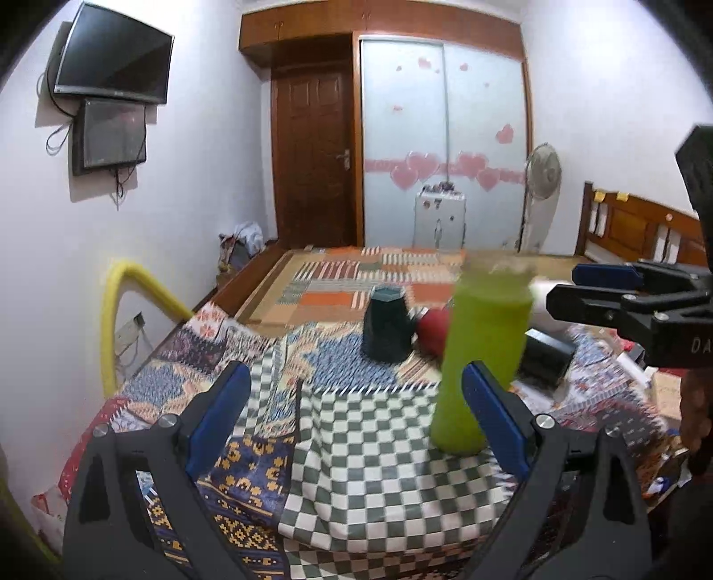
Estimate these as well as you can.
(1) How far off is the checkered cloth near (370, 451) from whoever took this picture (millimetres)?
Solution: 223
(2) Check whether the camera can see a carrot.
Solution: no
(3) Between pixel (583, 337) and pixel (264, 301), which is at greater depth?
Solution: pixel (264, 301)
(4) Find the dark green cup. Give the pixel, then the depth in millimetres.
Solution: (387, 324), 341 millimeters
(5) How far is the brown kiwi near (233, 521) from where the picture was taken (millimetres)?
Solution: can't see any brown kiwi
